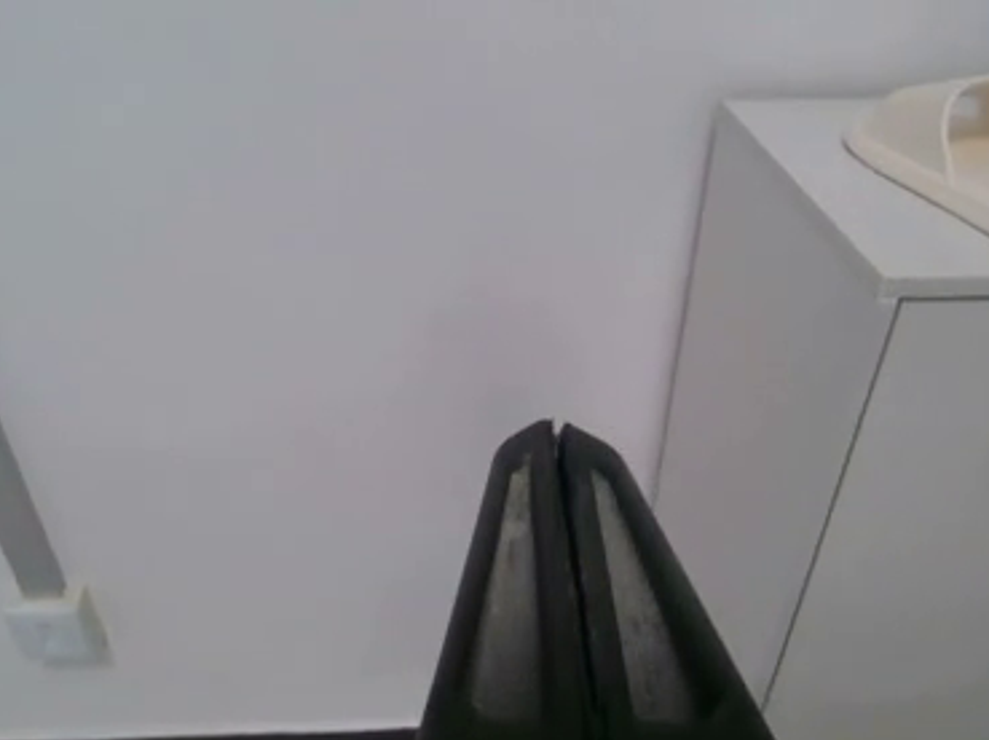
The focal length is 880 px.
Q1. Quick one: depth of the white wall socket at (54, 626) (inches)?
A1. 33.1 in.

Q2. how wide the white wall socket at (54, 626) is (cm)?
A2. 8.3 cm.

